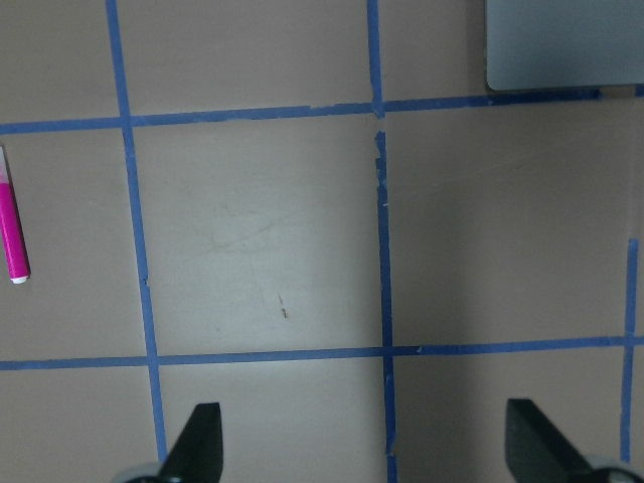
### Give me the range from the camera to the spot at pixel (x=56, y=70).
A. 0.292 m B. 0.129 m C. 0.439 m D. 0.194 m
C. 0.439 m

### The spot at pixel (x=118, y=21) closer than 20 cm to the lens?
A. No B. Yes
A. No

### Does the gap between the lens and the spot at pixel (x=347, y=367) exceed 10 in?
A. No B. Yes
B. Yes

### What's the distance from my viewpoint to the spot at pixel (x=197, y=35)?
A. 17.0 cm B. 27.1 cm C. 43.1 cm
C. 43.1 cm

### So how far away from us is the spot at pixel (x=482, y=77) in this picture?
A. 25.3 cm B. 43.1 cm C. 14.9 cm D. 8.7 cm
B. 43.1 cm

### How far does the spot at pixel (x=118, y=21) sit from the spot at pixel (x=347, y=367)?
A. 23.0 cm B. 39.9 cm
B. 39.9 cm

